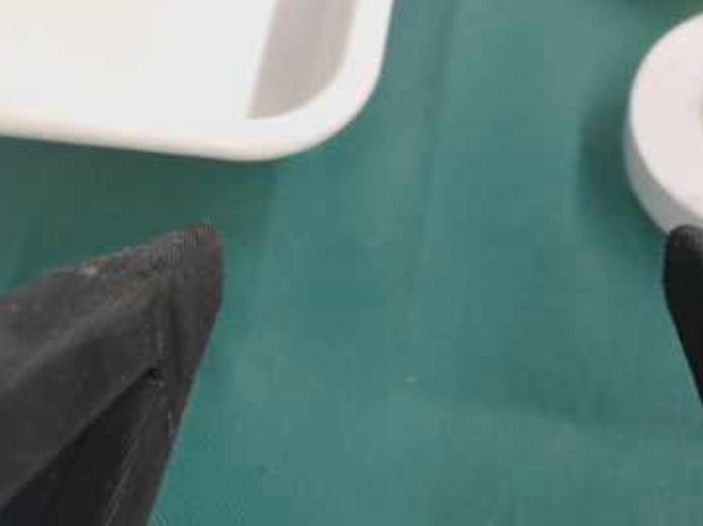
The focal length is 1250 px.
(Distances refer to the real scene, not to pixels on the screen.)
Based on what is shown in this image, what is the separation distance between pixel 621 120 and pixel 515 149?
0.033 metres

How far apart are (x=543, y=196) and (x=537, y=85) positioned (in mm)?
38

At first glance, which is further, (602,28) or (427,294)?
(602,28)

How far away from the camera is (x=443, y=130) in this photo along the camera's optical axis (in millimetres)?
361

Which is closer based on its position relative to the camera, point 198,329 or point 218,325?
point 198,329

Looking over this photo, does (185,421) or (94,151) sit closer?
(185,421)

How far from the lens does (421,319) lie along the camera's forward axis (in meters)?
0.334

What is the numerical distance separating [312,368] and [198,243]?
17.5 centimetres

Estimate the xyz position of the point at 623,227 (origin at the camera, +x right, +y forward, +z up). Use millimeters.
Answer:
(76, 343, 10)

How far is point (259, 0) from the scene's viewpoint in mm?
385

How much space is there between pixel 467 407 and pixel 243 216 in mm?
84

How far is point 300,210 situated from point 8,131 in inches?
3.18

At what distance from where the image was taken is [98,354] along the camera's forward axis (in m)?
0.126

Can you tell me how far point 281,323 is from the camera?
33.7 cm

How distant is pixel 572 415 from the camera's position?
31.9 centimetres

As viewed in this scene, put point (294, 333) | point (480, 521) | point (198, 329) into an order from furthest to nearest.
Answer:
point (294, 333), point (480, 521), point (198, 329)

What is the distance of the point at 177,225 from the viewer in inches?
13.88

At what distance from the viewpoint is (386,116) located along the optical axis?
14.36 inches

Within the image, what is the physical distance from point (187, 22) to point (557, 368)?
6.16 inches

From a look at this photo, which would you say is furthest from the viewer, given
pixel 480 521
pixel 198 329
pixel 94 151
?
pixel 94 151

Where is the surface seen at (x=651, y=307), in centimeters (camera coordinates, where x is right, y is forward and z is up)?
(8.1, 33.1, -1.2)

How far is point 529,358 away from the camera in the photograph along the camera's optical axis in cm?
32.7

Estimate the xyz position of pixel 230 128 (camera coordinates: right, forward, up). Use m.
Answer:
(-0.030, 0.314, 0.034)
